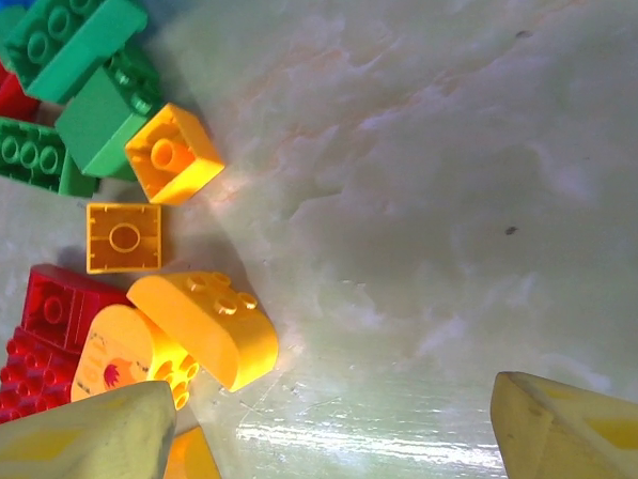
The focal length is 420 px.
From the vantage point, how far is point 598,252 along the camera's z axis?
0.457ft

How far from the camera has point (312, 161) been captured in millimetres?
180

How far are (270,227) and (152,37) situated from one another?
12.2 cm

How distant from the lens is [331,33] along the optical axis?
177 millimetres

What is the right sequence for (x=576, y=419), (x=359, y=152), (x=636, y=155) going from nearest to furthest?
(x=576, y=419) → (x=636, y=155) → (x=359, y=152)

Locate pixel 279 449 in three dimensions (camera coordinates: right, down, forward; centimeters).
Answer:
(-1.7, 9.3, 18.4)

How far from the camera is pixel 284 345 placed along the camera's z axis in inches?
7.24

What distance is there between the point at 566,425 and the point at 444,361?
0.094m

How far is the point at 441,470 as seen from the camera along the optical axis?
15.8 centimetres

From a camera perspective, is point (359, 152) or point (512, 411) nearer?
point (512, 411)

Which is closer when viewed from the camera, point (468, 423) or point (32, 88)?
point (468, 423)

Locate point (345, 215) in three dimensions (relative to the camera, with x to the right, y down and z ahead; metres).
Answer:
(0.011, -0.010, 0.174)

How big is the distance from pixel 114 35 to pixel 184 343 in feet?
0.452

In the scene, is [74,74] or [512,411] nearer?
[512,411]

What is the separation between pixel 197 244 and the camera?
0.202m

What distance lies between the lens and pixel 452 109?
0.158 m

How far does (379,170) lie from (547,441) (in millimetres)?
117

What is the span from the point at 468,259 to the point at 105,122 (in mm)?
164

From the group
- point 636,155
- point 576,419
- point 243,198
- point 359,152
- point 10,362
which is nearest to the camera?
point 576,419

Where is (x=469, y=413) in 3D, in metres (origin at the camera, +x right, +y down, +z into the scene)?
(0.056, 0.065, 0.155)

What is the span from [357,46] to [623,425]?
15.6cm

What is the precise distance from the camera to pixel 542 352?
0.146 metres

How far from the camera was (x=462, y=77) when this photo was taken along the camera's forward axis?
0.513 feet
